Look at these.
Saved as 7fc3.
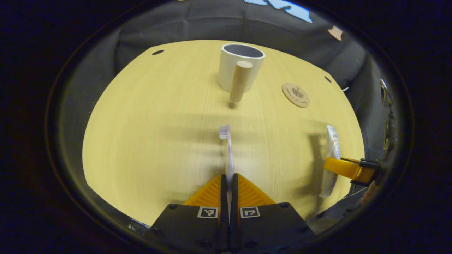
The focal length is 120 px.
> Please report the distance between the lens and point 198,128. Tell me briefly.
19 cm from the camera.
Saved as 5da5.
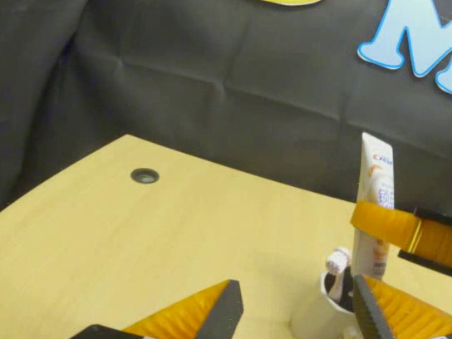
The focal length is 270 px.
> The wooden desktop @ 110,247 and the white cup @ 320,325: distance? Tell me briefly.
I get 30 cm.
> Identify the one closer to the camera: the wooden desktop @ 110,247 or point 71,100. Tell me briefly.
That's the wooden desktop @ 110,247.
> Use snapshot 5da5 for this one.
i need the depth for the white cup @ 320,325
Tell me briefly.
23 cm.
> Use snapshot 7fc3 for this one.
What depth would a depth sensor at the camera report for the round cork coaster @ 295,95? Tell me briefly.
Maybe 25 cm.
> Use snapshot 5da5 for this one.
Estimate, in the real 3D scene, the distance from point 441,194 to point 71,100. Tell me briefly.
Approximately 126 cm.
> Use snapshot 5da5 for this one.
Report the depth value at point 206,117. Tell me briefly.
That's 70 cm.
